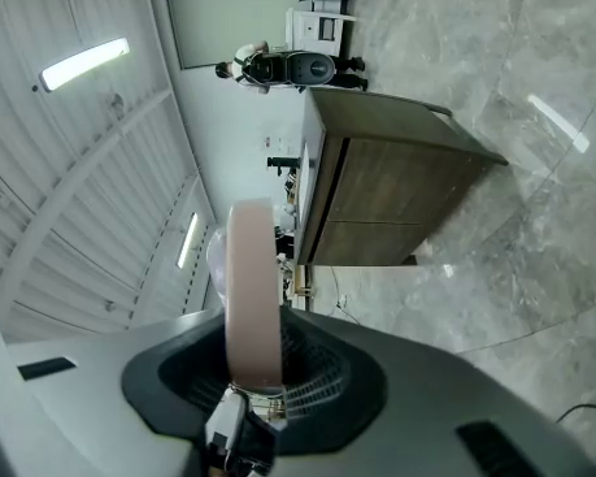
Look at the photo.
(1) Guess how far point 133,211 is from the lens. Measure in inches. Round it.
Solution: 89 in
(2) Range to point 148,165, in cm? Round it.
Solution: 247 cm
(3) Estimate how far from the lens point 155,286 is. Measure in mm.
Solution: 2706 mm
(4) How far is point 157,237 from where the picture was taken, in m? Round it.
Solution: 3.00 m
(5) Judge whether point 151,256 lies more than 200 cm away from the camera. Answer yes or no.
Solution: yes
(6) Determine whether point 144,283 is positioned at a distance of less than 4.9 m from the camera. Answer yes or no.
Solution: yes
